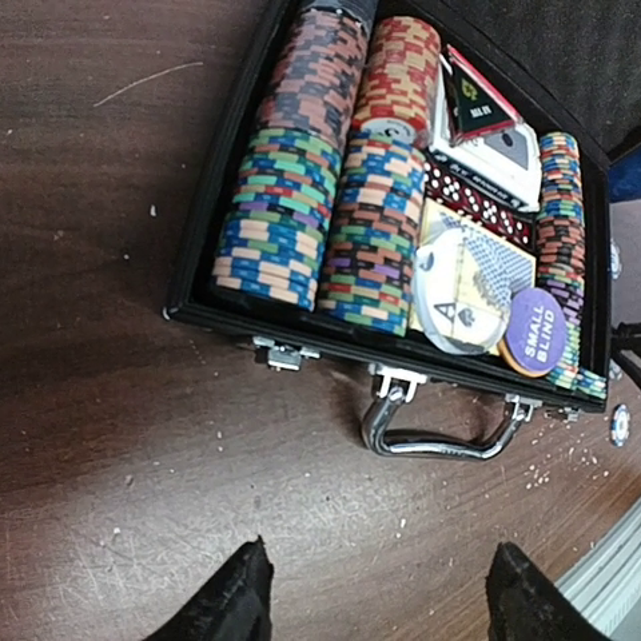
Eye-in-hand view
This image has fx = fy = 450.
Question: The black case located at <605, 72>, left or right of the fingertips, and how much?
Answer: right: 0.165 metres

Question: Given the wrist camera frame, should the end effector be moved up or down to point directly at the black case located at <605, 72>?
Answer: up

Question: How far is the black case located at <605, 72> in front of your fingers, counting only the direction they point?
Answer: roughly 0.256 metres

